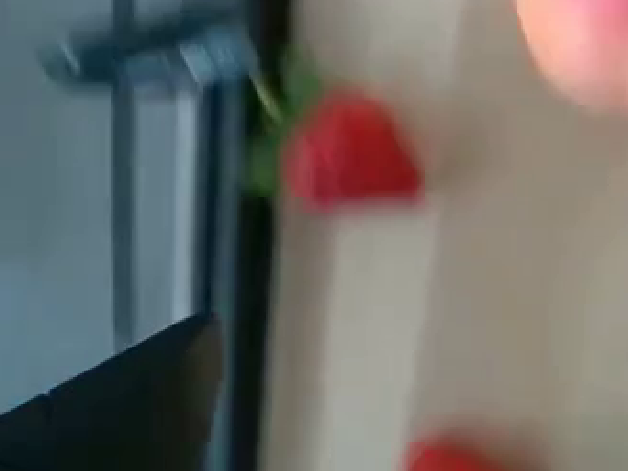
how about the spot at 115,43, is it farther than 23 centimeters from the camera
no

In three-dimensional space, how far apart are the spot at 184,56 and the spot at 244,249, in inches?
2.3 inches

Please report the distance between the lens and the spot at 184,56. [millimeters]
170 millimeters

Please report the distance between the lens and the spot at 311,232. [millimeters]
193 millimeters

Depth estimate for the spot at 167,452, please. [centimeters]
8.6 centimeters

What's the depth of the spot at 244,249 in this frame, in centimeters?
19.4 centimeters

